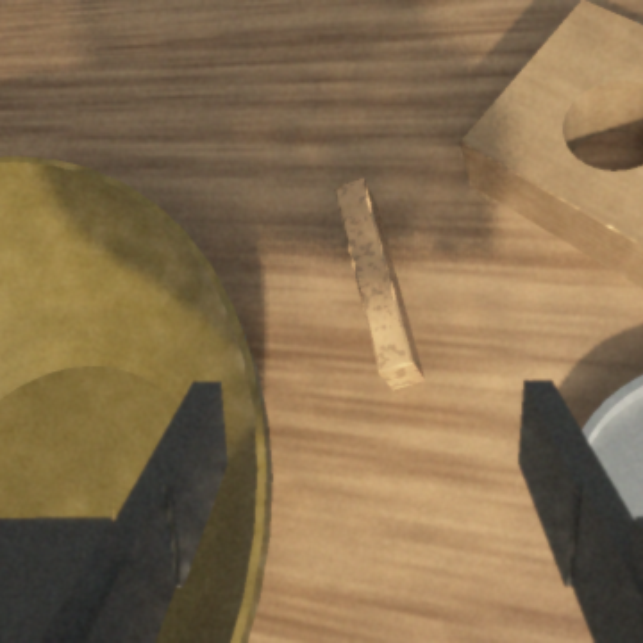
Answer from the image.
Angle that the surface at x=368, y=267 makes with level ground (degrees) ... 0
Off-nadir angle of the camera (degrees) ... 28
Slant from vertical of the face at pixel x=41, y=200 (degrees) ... 24
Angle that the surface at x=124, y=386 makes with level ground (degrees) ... 0
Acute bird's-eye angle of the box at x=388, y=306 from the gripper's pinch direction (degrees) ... 77
